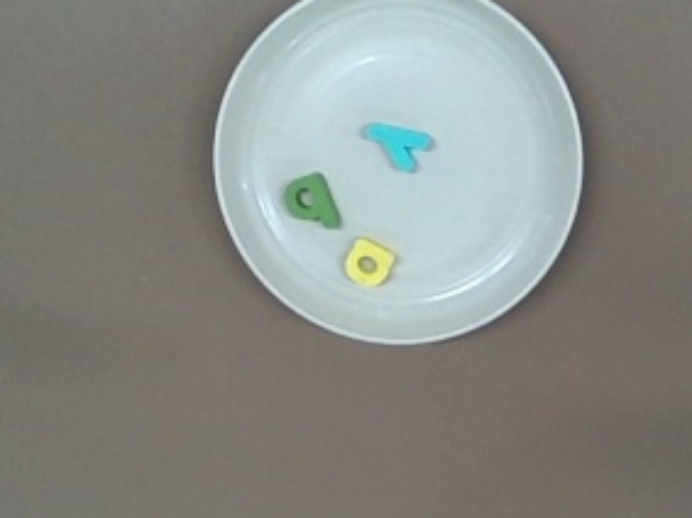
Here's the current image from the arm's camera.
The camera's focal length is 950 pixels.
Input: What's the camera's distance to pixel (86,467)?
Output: Approximately 24.1 inches
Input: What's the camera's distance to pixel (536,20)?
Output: Approximately 19.8 inches
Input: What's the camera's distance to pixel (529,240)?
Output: Approximately 20.4 inches
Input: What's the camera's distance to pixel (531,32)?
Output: Approximately 19.9 inches
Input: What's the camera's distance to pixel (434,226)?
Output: Approximately 21.0 inches
